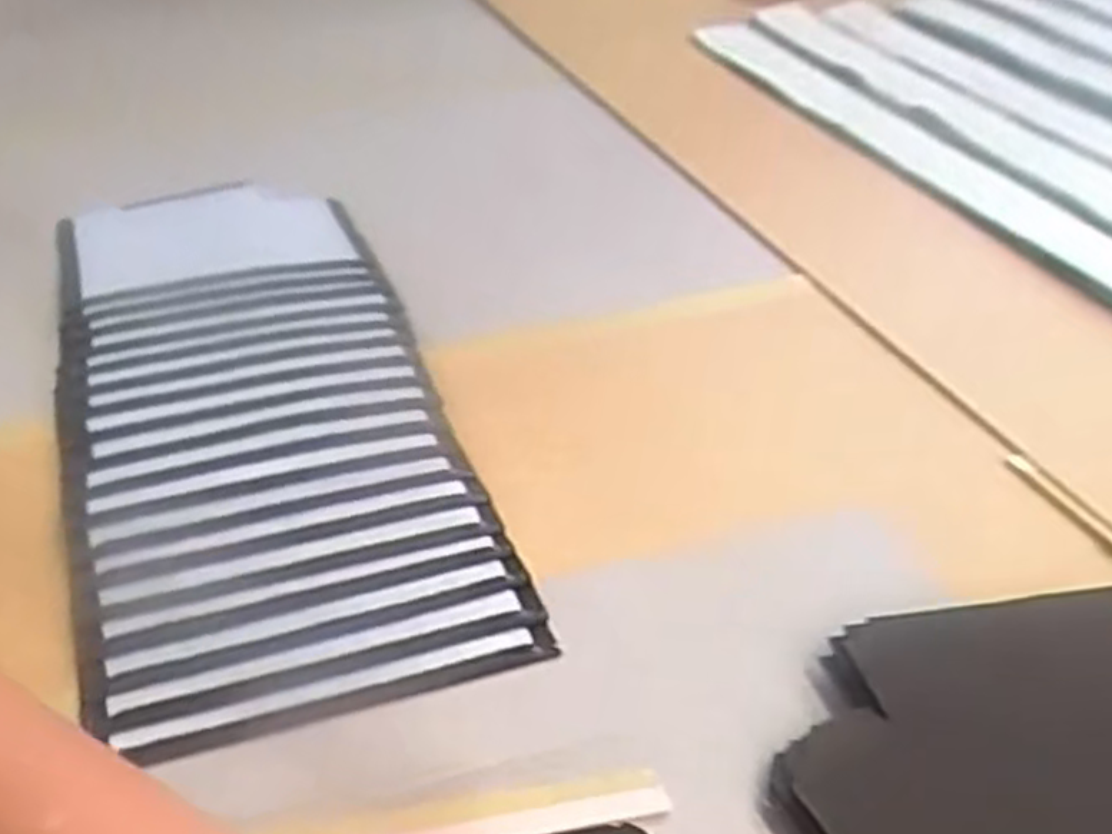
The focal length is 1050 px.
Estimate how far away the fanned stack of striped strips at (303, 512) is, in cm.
49.7
